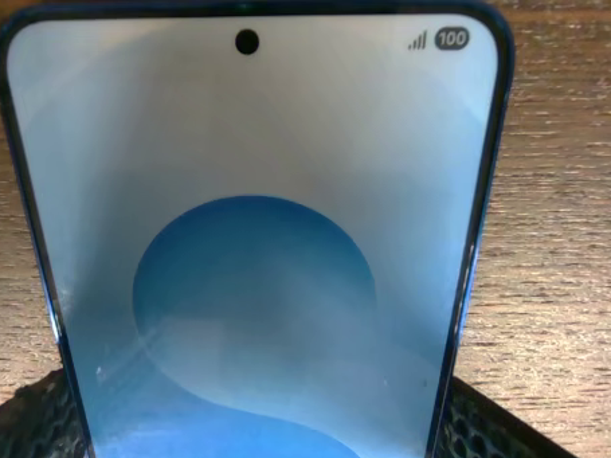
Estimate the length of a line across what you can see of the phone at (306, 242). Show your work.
Real span ≈ 7.1 cm
Edge pixels: (34, 242), (477, 242)
Apparent span = 477 - 34 = 443 px
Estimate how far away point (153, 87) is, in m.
0.061
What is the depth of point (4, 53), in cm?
6.0
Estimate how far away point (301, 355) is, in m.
0.078
